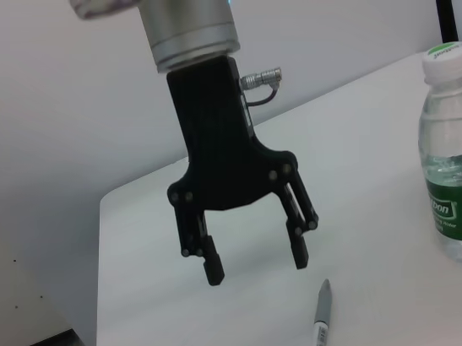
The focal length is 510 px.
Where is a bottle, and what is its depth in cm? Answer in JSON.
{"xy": [460, 156], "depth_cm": 37.3}
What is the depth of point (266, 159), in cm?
37.2
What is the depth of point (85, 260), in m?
0.904
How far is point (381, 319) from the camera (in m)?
0.410
